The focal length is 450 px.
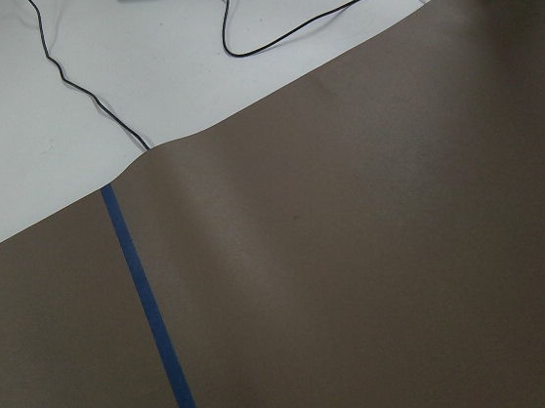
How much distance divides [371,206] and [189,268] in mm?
136

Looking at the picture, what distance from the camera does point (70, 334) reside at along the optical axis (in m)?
0.320

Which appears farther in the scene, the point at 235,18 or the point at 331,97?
the point at 235,18

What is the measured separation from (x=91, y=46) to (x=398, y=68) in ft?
1.533

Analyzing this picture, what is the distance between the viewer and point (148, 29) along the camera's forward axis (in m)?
0.637

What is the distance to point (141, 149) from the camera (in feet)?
1.747

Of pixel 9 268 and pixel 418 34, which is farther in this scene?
pixel 418 34

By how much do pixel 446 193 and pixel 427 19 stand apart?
0.174 metres

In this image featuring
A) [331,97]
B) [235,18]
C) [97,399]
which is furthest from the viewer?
[235,18]

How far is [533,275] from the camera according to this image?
0.276 metres

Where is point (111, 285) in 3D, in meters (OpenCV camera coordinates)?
(-0.118, 0.060, 0.332)

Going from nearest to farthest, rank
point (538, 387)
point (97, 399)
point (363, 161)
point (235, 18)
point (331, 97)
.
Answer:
point (538, 387) → point (97, 399) → point (363, 161) → point (331, 97) → point (235, 18)

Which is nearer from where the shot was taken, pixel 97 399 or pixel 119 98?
pixel 97 399

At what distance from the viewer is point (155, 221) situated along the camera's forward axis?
35.2 centimetres

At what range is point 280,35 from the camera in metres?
0.578

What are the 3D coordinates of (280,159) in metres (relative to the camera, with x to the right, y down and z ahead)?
(0.006, -0.035, 0.355)

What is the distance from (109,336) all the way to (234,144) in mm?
172

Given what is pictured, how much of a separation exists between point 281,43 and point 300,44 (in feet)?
0.080

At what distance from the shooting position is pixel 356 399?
0.863 feet

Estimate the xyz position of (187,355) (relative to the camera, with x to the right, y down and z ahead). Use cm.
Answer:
(-5.6, 9.9, 29.5)

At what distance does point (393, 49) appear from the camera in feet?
1.265

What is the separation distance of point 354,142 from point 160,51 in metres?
0.372

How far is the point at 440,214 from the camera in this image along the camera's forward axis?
307 mm
